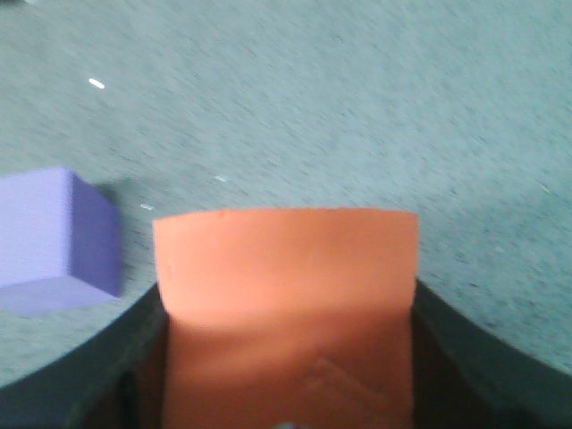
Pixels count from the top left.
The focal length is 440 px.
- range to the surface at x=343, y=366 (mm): 86
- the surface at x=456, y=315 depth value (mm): 89
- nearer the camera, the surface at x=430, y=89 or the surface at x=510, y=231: surface at x=510, y=231
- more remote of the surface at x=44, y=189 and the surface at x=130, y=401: surface at x=44, y=189
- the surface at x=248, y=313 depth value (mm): 85
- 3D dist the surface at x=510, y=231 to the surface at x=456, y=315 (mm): 196
